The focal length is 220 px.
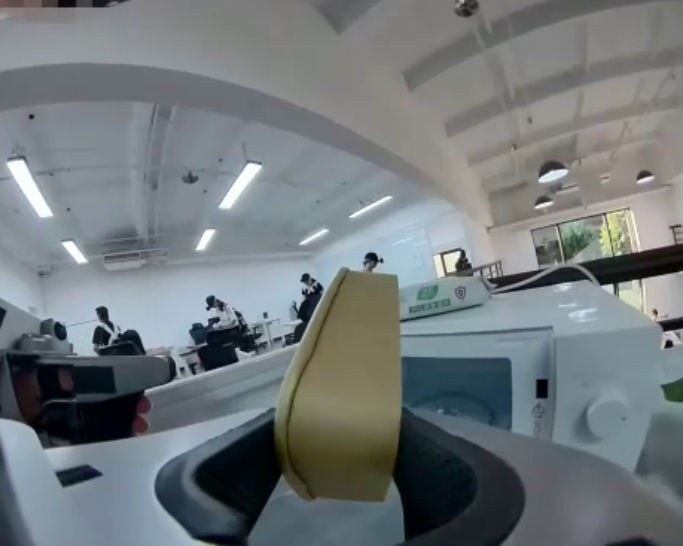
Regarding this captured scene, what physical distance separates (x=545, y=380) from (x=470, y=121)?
475.5 centimetres

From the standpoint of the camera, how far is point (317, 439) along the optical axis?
0.221 ft

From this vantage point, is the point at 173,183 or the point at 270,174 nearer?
the point at 173,183

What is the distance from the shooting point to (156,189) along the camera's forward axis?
306.7 centimetres

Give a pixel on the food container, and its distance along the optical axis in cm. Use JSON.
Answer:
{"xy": [347, 383], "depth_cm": 8.0}

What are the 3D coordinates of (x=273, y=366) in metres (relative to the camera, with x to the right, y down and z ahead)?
(-0.108, 0.145, 0.324)

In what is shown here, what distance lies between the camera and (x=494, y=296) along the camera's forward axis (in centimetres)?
36.9

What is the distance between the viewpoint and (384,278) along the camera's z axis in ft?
0.432

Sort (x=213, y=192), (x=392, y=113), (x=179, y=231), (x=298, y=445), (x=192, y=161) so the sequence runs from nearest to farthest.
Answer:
(x=298, y=445), (x=392, y=113), (x=192, y=161), (x=213, y=192), (x=179, y=231)

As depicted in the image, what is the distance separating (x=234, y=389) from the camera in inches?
11.16

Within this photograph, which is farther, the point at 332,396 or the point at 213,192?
the point at 213,192

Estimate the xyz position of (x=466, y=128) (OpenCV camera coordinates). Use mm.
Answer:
(2202, -2626, 3424)

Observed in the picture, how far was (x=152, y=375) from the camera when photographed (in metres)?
0.158

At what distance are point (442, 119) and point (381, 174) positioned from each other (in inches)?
70.37

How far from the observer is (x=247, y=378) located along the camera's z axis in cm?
29.8

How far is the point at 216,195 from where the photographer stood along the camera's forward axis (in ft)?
13.977

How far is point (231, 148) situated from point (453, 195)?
136.33 inches

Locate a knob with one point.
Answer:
[595,405]

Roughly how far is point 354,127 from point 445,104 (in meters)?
2.889

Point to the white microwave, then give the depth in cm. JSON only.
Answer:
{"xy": [523, 368], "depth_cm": 17.7}
